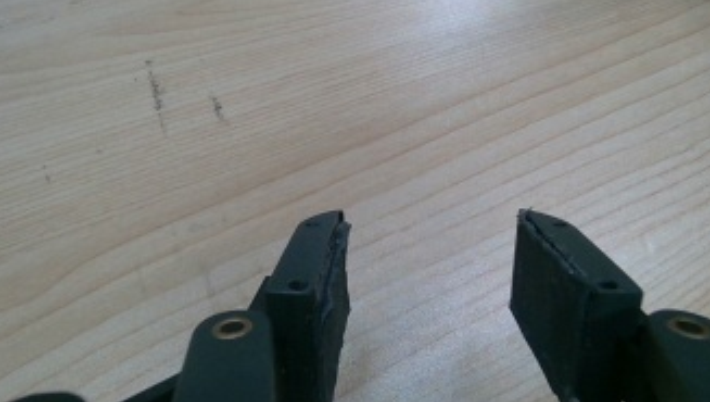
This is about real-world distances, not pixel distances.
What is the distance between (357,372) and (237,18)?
161 millimetres

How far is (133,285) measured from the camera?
0.490 ft

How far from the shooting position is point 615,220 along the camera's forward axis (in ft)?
0.49

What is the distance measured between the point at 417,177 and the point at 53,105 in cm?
14.5

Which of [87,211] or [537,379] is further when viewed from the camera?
[87,211]

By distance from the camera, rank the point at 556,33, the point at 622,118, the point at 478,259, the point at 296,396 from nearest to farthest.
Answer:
the point at 296,396
the point at 478,259
the point at 622,118
the point at 556,33

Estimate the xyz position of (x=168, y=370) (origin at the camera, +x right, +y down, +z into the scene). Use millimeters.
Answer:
(-53, 48, 135)

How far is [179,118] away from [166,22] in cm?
5.7

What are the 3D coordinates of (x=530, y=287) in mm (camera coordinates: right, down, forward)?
(35, 17, 91)

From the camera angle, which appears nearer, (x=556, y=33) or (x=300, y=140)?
(x=300, y=140)

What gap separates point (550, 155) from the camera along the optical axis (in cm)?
16.6

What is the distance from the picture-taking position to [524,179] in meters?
0.16

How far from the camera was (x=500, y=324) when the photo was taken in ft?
0.44

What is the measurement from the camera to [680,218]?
0.15 m

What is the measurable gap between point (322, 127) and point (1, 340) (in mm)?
121

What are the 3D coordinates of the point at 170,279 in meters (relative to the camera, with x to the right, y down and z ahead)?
(-0.058, 0.025, 0.150)

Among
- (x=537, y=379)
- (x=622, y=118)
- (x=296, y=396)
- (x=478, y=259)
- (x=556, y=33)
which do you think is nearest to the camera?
(x=296, y=396)

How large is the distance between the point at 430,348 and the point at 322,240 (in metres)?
0.06

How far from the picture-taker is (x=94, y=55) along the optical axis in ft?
0.67

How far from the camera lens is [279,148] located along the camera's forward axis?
17.4 cm

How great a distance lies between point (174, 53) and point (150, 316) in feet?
0.37

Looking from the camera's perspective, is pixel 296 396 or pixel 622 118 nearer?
pixel 296 396

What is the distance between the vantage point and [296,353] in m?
0.08
